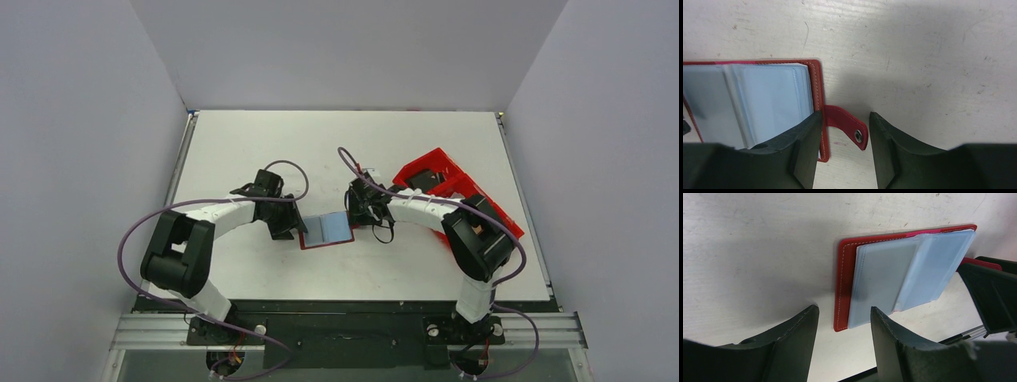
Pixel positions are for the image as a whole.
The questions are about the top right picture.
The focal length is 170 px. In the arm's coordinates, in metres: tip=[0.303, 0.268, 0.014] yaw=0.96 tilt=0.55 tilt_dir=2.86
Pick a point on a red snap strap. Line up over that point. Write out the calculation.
Red snap strap: pixel (849, 125)
Spot straight below the gripper: (845, 115)
Offset right in the image ~ 0.005 m
Offset up in the image ~ -0.002 m
Image right, in the arm's axes = (cos(yaw), sin(yaw)) = (cos(0.96), sin(0.96)) = (0.574, 0.819)
Image up, in the arm's axes = (-sin(yaw), cos(yaw)) = (-0.819, 0.574)
Move = offset right * image right + offset up * image up = 0.005 * (0.574, 0.819) + (-0.002) * (-0.819, 0.574) = (0.005, 0.003) m
New position = tip + move = (0.303, 0.268) + (0.005, 0.003) = (0.308, 0.271) m
Distance to move = sqrt(0.005**2 + 0.003**2) = 0.006 m
Lined up before the move (within 0.02 m)? 0.006 < 0.02, so yes
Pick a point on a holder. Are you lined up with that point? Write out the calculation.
Holder: pixel (818, 86)
Spot straight below the gripper: (845, 115)
Offset right in the image ~ -0.024 m
Offset up in the image ~ 0.024 m
Image right, in the arm's axes = (cos(yaw), sin(yaw)) = (cos(0.96), sin(0.96)) = (0.574, 0.819)
Image up, in the arm's axes = (-sin(yaw), cos(yaw)) = (-0.819, 0.574)
Move = offset right * image right + offset up * image up = -0.024 * (0.574, 0.819) + 0.024 * (-0.819, 0.574) = (-0.033, -0.006) m
New position = tip + move = (0.303, 0.268) + (-0.033, -0.006) = (0.270, 0.262) m
Distance to move = sqrt((-0.033)**2 + (-0.006)**2) = 0.034 m
Lined up (within 0.02 m)? 0.034 >= 0.02, so no
